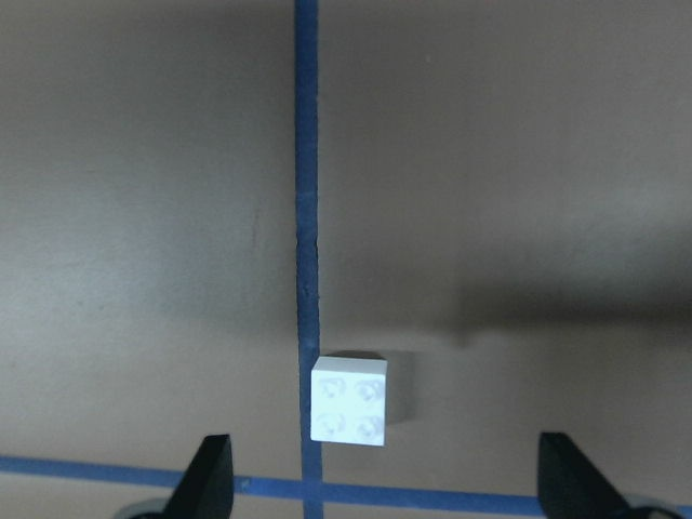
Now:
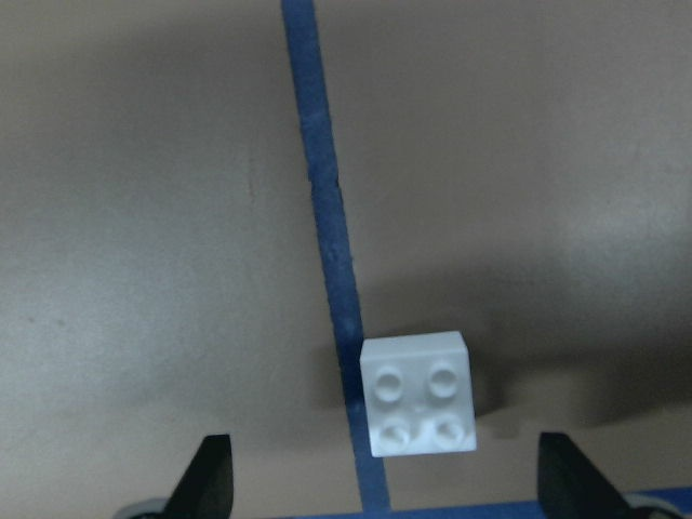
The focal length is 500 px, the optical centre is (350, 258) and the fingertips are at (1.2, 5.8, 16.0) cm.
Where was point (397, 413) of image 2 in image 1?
[334, 412]
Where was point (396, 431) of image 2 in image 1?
[330, 425]
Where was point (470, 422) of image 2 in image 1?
[381, 426]
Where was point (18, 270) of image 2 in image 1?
[77, 266]
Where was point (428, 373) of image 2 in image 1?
[356, 385]
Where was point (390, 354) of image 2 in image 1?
[335, 370]
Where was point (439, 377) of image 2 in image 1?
[362, 390]
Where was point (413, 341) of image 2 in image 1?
[352, 362]
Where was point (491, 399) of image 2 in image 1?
[400, 411]
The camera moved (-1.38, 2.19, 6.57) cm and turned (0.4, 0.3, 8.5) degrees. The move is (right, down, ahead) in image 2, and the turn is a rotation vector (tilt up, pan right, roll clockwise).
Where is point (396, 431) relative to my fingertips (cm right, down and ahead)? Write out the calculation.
Same point in image 1: (330, 425)
Lens distortion: small
Without the rotation = (330, 425) rotated by (-0.4, -0.3, -8.5) degrees = (353, 430)
Shift in x = 353 - 396 = -43 px
Pixels from centre = 353 - 350 = 3 px
Depth = (focal length · move right - pixels from centre · move ahead) / shift = (500 · (-1.38) - 3 · 6.57) / (-43) = (-690 - 19.71) / (-43) = -709.71 / (-43) = 16.5 cm
Right of the camera = (x - centre x) · depth / focal length = (396 - 350) · 16.5 / 500 = 1.5 cm
Down from the camera = (y - centre y) · depth / focal length = (431 - 258) · 16.5 / 500 = 5.7 cm
Offset = (right, down, depth) - fingertips = (1.5, 5.7, 16.5) - (1.2, 5.8, 16.0) = (0.3, -0.1, 0.5) cm
Between the fingers? yes
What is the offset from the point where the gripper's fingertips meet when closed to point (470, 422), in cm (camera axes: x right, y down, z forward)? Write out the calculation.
Same point in image 1: (381, 426)
Lens distortion: small
Without the rotation = (381, 426) rotated by (-0.4, -0.3, -8.5) degrees = (403, 424)
Shift in x = 403 - 470 = -67 px
Pixels from centre = 403 - 350 = 53 px
Depth = (focal length · move right - pixels from centre · move ahead) / shift = (500 · (-1.38) - 53 · 6.57) / (-67) = (-690 - 348.21) / (-67) = -1038.21 / (-67) = 15.5 cm
Right of the camera = (x - centre x) · depth / focal length = (470 - 350) · 15.5 / 500 = 3.7 cm
Down from the camera = (y - centre y) · depth / focal length = (422 - 258) · 15.5 / 500 = 5.1 cm
Offset = (right, down, depth) - fingertips = (3.7, 5.1, 15.5) - (1.2, 5.8, 16.0) = (2.5, -0.7, -0.5) cm
Between the fingers? maybe
